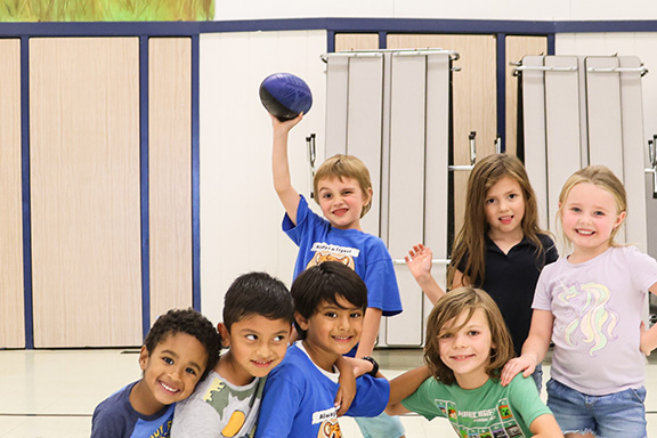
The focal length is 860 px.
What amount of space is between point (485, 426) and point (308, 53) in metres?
4.52

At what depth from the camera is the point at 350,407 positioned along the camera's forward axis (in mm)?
2119

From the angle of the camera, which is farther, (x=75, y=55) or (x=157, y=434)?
(x=75, y=55)

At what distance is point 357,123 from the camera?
18.7 ft

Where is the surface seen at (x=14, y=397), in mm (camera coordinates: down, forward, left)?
(950, 4596, 1663)

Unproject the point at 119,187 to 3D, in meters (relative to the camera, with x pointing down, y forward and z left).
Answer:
(-0.22, 6.34, 1.51)

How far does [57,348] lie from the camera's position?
6.37 metres

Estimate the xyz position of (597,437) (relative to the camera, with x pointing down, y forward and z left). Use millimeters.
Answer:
(548, 2108, -674)

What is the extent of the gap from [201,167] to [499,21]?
237 cm

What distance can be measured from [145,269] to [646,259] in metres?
4.75

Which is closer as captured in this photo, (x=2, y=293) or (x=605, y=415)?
(x=605, y=415)

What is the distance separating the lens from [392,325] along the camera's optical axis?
5669mm

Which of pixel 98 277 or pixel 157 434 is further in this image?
pixel 98 277

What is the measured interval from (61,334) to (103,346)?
313 millimetres

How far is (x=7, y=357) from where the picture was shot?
6.07 meters

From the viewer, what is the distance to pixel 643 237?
217 inches

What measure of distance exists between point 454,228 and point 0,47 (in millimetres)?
3512

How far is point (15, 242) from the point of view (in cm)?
636

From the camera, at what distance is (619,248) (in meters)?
2.12

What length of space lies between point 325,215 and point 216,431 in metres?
0.93

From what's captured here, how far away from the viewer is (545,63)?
224 inches
